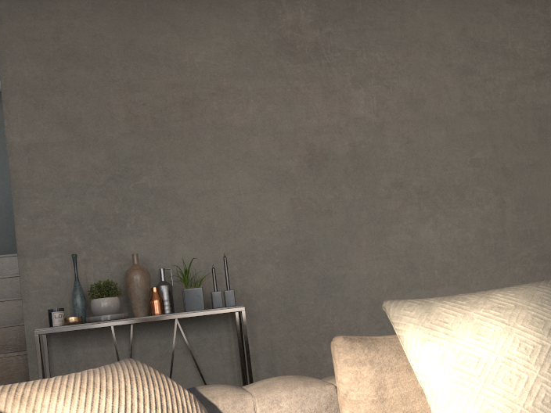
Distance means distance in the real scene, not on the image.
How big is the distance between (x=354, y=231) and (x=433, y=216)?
54 cm

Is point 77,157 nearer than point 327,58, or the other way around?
point 77,157

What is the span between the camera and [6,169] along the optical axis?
557cm

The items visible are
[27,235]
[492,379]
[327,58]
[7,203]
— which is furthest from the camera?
[7,203]

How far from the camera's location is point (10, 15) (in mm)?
4103

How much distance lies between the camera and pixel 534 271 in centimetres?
446

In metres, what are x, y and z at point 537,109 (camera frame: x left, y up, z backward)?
(-1.74, 0.64, -4.65)

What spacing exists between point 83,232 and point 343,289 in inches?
62.1

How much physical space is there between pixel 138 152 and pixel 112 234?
0.50m

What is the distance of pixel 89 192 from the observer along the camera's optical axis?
4.02 m

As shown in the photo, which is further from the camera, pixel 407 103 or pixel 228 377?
pixel 407 103

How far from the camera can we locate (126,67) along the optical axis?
13.7 feet

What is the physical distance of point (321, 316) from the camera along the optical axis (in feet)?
13.6

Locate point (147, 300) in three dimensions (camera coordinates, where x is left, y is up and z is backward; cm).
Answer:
(71, -52, -381)

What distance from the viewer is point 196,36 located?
4.29 metres

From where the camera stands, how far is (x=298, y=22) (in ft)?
14.6

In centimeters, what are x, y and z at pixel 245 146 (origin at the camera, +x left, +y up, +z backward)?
(18, 36, -424)

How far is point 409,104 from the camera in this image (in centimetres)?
449

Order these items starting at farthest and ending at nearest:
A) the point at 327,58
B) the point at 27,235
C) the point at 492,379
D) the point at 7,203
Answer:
1. the point at 7,203
2. the point at 327,58
3. the point at 27,235
4. the point at 492,379

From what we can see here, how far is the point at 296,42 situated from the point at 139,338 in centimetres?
204

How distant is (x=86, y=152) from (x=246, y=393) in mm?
2716

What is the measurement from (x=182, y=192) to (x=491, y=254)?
78.6 inches

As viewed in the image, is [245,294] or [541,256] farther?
[541,256]
